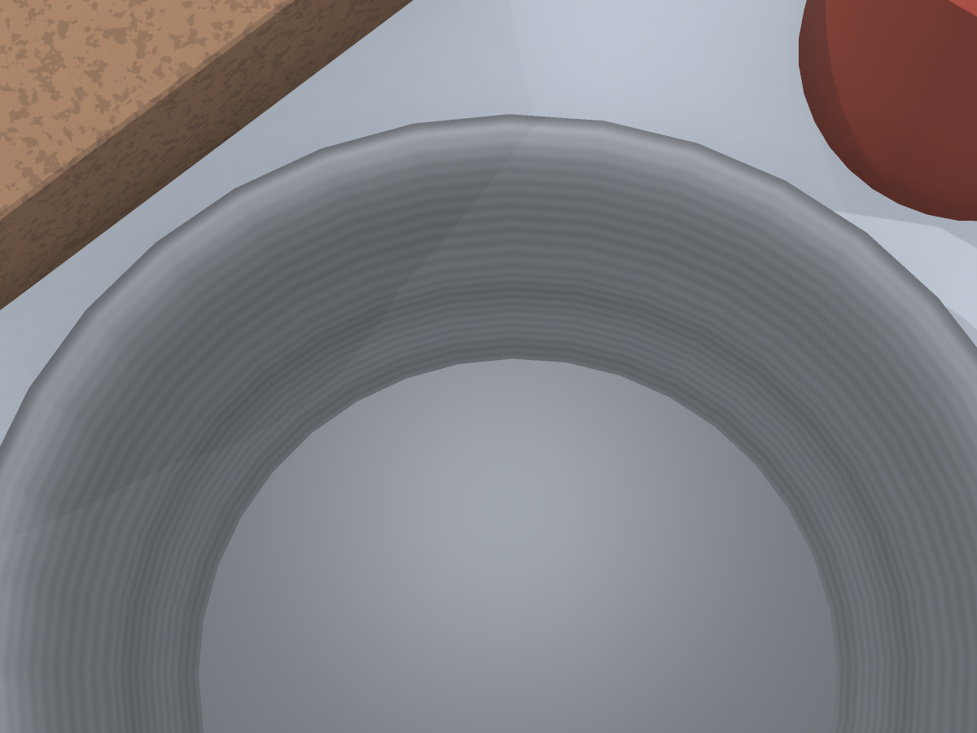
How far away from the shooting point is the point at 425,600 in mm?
610

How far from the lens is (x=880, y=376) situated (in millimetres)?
611

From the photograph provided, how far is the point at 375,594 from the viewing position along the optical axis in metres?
0.610

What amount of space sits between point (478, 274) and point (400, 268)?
0.014 meters

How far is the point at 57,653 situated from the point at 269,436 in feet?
0.180

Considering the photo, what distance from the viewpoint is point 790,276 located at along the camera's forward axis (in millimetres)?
615

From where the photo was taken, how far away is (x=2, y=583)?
1.967 ft

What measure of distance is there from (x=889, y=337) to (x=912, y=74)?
6.1cm

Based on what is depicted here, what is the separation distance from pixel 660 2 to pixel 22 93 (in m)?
0.127

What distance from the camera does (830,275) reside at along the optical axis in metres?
0.614

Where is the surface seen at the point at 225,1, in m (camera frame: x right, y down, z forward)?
(-0.046, -0.064, 0.593)

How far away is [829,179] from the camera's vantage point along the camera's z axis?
24.92 inches

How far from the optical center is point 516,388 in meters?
0.619

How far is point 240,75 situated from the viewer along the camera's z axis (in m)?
0.608

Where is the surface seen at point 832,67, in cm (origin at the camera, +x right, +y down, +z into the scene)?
(6.1, -5.3, 60.4)

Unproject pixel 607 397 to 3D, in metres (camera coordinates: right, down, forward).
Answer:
(0.022, 0.006, 0.619)

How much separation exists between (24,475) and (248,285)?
0.174ft

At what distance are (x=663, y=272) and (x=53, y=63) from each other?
0.116m
